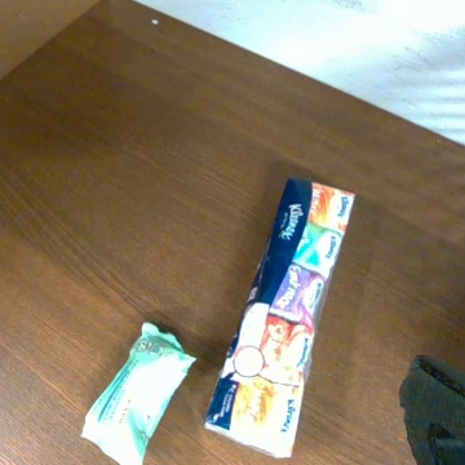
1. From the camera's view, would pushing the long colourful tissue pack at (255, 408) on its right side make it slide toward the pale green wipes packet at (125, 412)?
yes
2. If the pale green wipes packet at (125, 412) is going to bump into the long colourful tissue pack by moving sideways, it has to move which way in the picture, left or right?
right
